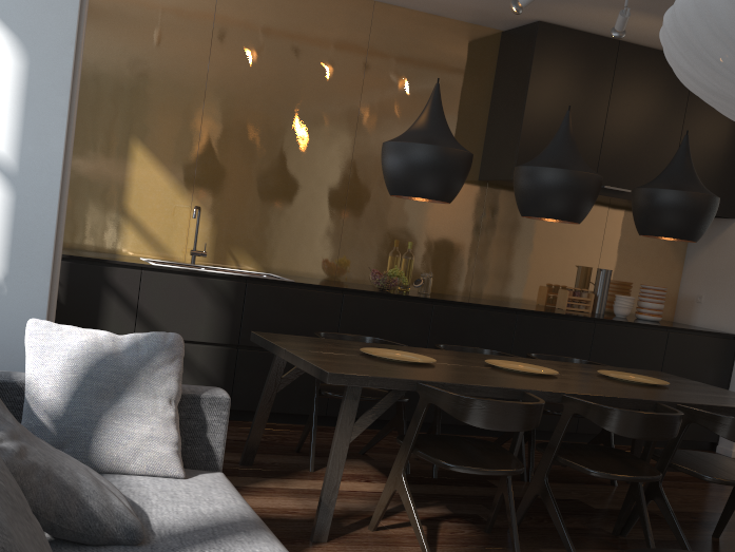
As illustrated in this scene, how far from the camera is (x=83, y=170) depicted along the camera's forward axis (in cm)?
579

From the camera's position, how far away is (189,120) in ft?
19.8

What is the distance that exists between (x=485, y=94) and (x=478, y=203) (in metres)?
0.77

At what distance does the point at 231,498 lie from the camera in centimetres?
260

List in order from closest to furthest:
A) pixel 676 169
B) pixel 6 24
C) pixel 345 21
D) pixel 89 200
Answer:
pixel 6 24, pixel 676 169, pixel 89 200, pixel 345 21

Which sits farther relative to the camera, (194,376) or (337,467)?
(194,376)

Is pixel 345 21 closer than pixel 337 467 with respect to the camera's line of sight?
No

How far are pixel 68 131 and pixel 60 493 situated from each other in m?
1.57

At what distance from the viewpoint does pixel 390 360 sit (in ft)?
13.8

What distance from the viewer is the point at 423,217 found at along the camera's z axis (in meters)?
6.74

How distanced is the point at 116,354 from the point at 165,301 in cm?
270

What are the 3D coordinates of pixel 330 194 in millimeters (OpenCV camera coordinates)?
(-256, -554, 6451)

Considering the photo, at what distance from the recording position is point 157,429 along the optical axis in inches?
105

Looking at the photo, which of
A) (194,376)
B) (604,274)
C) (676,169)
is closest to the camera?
(676,169)

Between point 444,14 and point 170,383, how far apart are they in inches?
178

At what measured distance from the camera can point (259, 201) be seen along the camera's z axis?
6259 mm

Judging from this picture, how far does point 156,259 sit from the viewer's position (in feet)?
19.7

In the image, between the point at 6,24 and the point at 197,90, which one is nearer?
the point at 6,24

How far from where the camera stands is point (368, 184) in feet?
21.5

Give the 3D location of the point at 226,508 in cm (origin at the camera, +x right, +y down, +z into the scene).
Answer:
(-38, 63, 248)

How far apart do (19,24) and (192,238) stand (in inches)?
125

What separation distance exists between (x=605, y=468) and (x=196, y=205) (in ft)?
10.7

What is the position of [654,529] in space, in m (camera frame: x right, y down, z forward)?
(1.40, 1.24, 4.59)
